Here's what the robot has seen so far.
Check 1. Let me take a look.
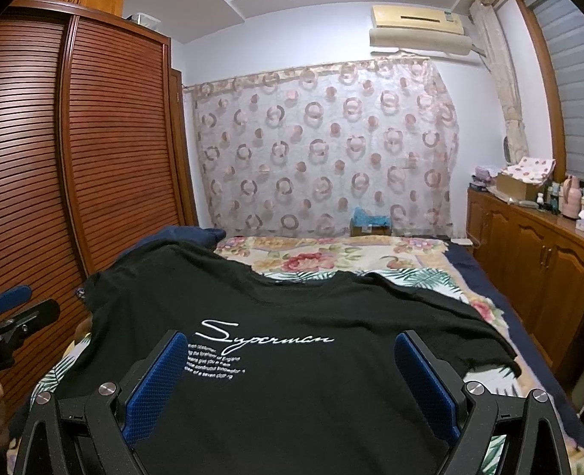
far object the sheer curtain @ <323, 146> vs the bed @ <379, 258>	sheer curtain
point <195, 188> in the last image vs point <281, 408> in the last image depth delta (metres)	2.26
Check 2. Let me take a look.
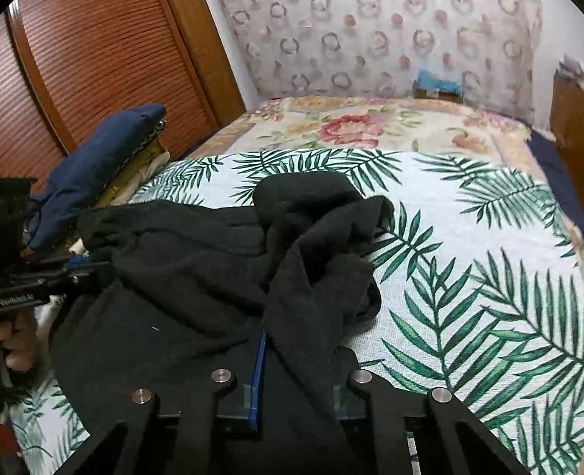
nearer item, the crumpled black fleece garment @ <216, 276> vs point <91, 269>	crumpled black fleece garment @ <216, 276>
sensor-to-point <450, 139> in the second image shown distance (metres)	0.76
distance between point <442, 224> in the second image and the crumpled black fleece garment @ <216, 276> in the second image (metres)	0.16
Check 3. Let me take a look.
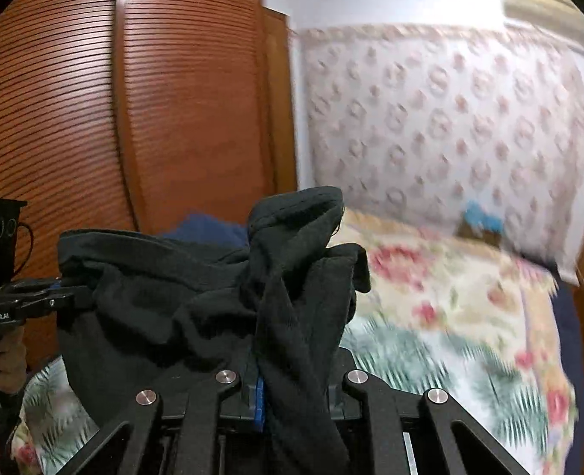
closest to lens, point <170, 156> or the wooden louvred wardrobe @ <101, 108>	wooden louvred wardrobe @ <101, 108>
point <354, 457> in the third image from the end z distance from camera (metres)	0.18
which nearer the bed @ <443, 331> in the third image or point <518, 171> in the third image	bed @ <443, 331> in the third image
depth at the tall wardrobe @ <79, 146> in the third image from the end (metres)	0.76
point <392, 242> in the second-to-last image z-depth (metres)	0.17
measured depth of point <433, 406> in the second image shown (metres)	0.06
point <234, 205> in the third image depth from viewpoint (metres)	1.29
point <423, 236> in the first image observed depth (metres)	2.16
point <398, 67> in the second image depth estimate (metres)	1.53
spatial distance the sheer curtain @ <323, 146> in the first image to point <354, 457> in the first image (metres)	2.26
